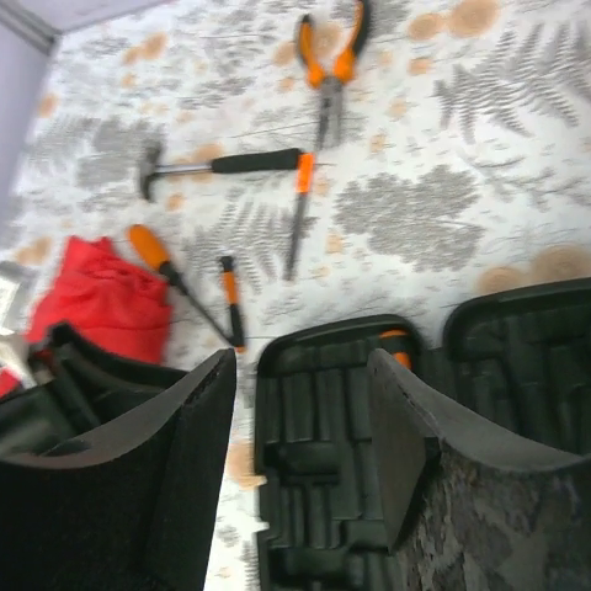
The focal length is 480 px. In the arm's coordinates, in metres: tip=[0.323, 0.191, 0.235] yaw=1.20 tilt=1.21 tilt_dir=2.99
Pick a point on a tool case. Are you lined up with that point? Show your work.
Tool case: pixel (578, 366)
Going straight down, the gripper lands at: (464, 405)
Offset right in the picture ~ 0.075 m
Offset up in the picture ~ 0.020 m
Picture right, in the arm's axes = (cos(yaw), sin(yaw)) = (cos(1.20), sin(1.20)) = (0.362, 0.932)
Picture up, in the arm's axes = (-sin(yaw), cos(yaw)) = (-0.932, 0.362)
Move = offset right * picture right + offset up * picture up = 0.075 * (0.362, 0.932) + 0.020 * (-0.932, 0.362) = (0.009, 0.077) m
Target = tip + move = (0.323, 0.191) + (0.009, 0.077) = (0.332, 0.268) m
Distance to move = sqrt(0.009**2 + 0.077**2) = 0.078 m
Lined up (within 0.02 m)? 0.078 >= 0.02, so no
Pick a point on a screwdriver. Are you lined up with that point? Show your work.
Screwdriver: pixel (148, 246)
Going straight down, the gripper lands at: (464, 405)
Offset right in the picture ~ -0.297 m
Offset up in the picture ~ 0.169 m
Picture right, in the arm's axes = (cos(yaw), sin(yaw)) = (cos(1.20), sin(1.20)) = (0.362, 0.932)
Picture up, in the arm's axes = (-sin(yaw), cos(yaw)) = (-0.932, 0.362)
Move = offset right * picture right + offset up * picture up = -0.297 * (0.362, 0.932) + 0.169 * (-0.932, 0.362) = (-0.265, -0.216) m
Target = tip + move = (0.323, 0.191) + (-0.265, -0.216) = (0.058, -0.025) m
Distance to move = sqrt((-0.265)**2 + (-0.216)**2) = 0.342 m
Lined up (within 0.02 m)? 0.342 >= 0.02, so no
